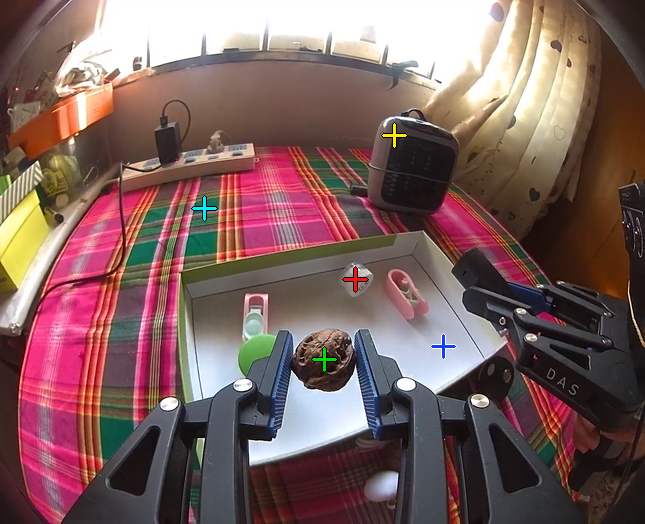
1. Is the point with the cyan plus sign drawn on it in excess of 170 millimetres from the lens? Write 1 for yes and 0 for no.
1
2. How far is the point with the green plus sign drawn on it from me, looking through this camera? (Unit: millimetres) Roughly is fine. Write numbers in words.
Ninety-nine millimetres
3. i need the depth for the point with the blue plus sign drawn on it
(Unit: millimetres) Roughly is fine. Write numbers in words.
One hundred ninety-five millimetres
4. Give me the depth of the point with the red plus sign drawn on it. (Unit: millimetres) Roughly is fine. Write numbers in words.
Two hundred two millimetres
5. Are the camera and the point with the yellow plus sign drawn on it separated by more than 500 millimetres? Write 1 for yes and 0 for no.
0
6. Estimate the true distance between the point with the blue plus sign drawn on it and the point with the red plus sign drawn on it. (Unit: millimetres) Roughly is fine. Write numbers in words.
One hundred one millimetres
